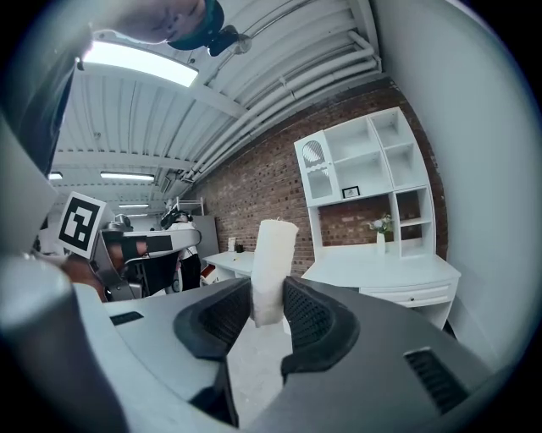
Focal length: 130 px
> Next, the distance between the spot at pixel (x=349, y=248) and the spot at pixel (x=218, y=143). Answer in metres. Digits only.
2.24
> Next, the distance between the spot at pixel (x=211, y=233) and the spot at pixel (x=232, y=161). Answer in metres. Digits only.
1.48
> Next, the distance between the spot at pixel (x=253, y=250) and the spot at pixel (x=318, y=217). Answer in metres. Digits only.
1.17
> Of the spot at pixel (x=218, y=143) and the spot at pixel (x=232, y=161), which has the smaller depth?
spot at pixel (x=218, y=143)
